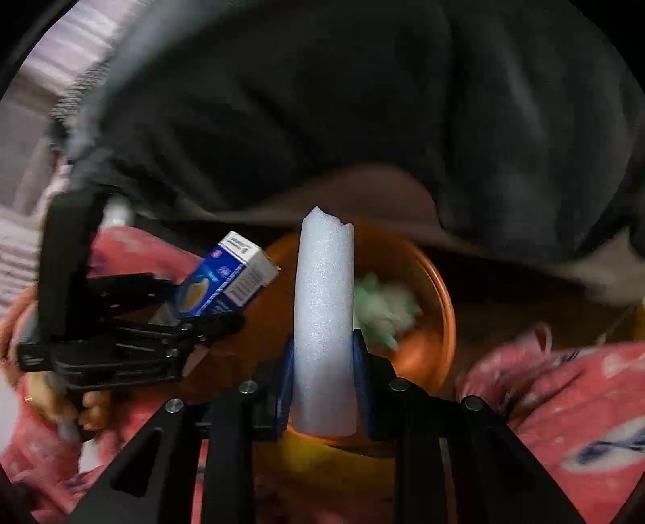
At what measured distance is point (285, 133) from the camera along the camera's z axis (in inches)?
5.98

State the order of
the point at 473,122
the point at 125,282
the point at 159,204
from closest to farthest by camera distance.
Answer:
1. the point at 473,122
2. the point at 125,282
3. the point at 159,204

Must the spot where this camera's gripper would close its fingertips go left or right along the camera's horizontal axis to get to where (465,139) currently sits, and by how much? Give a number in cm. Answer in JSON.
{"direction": "right", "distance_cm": 6.4}

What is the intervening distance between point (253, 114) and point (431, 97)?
0.346 ft

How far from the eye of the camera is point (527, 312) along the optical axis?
0.359 meters

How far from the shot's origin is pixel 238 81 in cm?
9.5

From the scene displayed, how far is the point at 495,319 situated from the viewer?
1.263ft

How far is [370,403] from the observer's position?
7.2 centimetres

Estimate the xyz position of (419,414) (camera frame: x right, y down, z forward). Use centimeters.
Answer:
(2.7, 3.9, 6.0)

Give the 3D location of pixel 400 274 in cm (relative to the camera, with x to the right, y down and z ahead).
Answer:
(9.6, -0.7, 30.5)

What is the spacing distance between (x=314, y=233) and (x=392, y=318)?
0.204 m

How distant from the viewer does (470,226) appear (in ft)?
0.442

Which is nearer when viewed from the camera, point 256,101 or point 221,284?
point 256,101

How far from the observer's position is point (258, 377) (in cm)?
8.4

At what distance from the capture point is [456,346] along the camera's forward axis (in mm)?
406

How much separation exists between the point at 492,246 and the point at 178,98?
229 millimetres

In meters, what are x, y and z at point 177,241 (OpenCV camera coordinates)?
(-0.350, -0.091, 0.509)

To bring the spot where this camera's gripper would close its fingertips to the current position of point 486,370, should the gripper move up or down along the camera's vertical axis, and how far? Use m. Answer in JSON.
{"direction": "down", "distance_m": 0.092}

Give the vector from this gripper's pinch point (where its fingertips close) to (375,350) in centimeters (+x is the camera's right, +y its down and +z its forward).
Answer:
(6.3, 5.2, 17.0)

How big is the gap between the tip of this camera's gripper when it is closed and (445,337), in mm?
128

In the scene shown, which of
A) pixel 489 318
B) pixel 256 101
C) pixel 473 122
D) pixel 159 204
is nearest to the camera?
pixel 473 122

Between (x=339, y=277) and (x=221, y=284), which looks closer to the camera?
(x=339, y=277)

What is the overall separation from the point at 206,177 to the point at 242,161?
0.040 m

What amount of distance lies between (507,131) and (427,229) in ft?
0.840

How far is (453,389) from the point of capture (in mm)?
383

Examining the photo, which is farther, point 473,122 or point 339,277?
point 339,277

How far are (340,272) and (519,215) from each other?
4.38 inches
